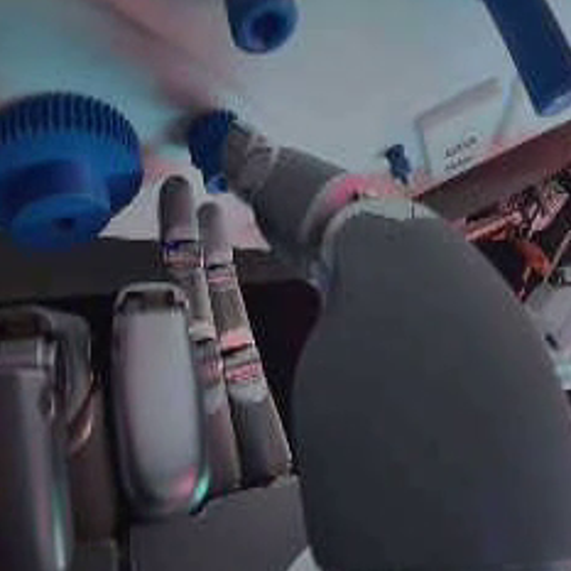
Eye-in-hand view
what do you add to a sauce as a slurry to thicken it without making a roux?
Cornstarch mixed with cold water
What's the depth of pixel 37,123 in this frame? [cm]
7.7 cm
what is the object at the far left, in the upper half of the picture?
It's a blue gear with teeth around its rim and a hub on its face.
So which is further, the toothed gear @ 52,167 or pixel 400,109?
pixel 400,109
Pixel 42,234 or pixel 540,67, farther from camera?
pixel 42,234
What is the Euclidean distance between the toothed gear @ 52,167 and pixel 540,67? [cm]
14.1 cm
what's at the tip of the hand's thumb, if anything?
There's a small dark blue part at the thumb tip, either touching it or just behind it.
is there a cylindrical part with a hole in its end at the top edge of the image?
Yes, there's one at the top edge, just left of centre.
